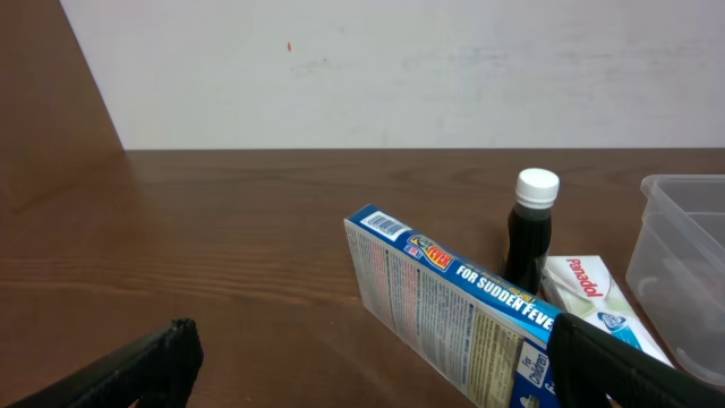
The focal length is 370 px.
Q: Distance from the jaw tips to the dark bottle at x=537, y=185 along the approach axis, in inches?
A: Something like 7.1 inches.
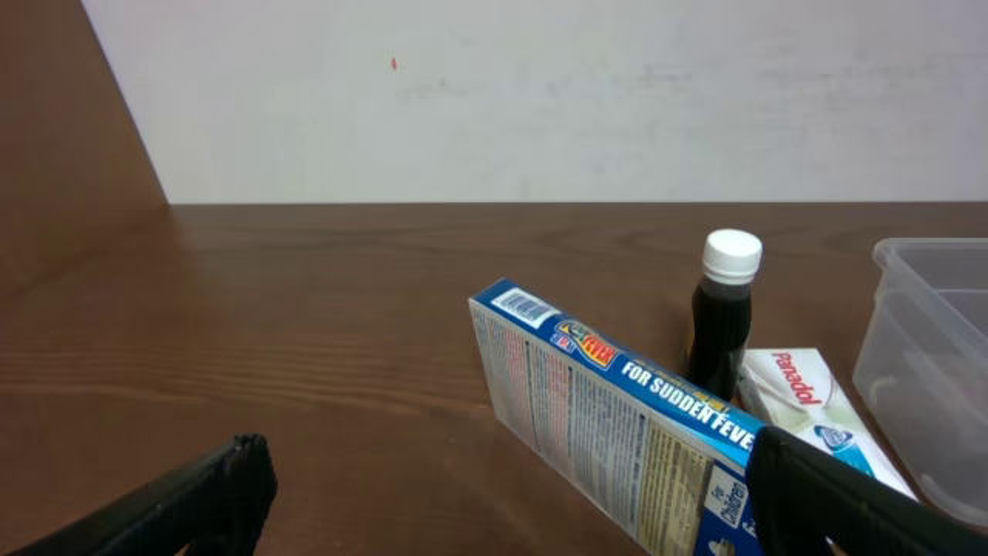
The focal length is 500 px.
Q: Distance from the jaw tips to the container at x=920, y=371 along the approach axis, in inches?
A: Something like 5.5 inches.
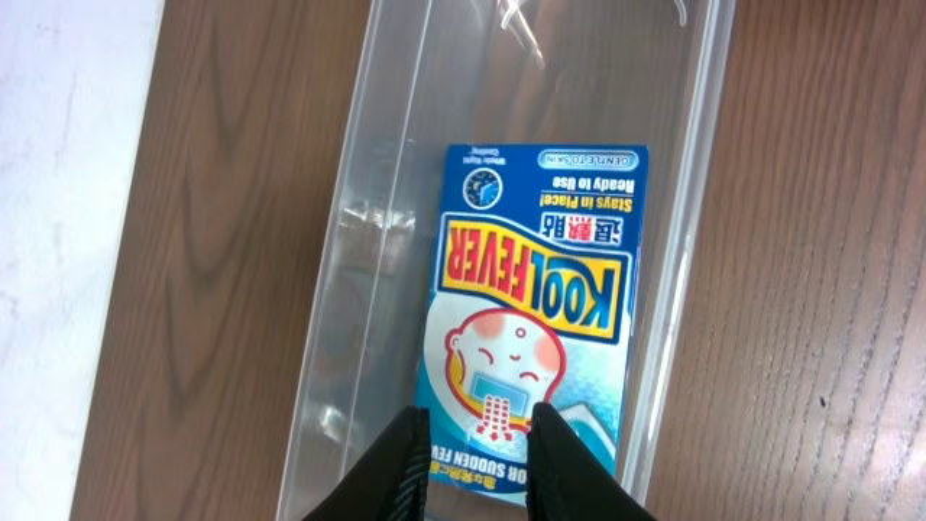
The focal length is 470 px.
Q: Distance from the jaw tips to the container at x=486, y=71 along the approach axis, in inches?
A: Something like 8.8 inches.
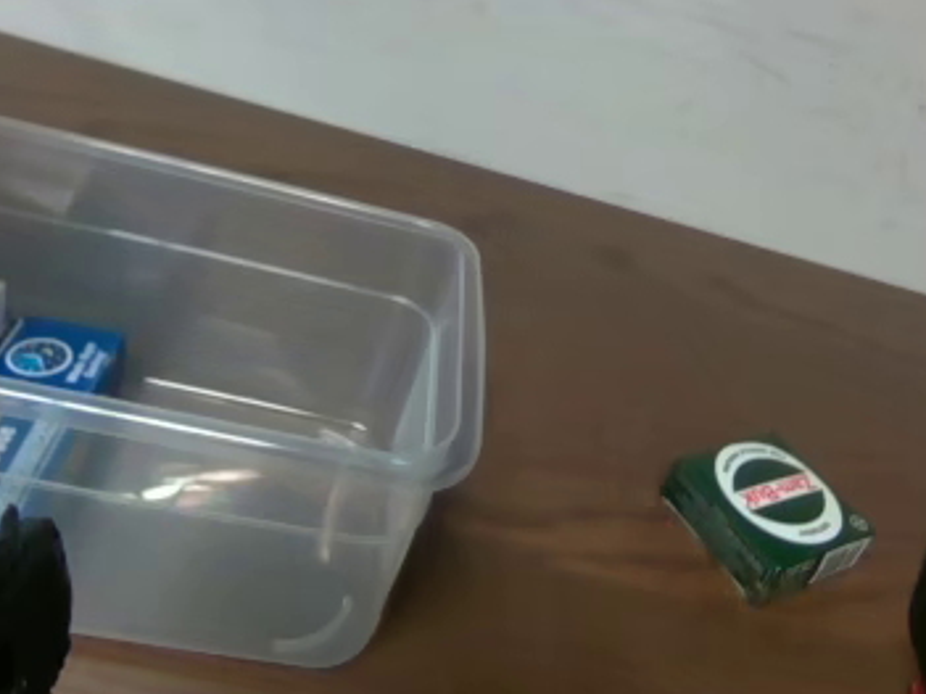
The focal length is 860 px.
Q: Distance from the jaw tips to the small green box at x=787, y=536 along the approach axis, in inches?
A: Something like 7.5 inches.
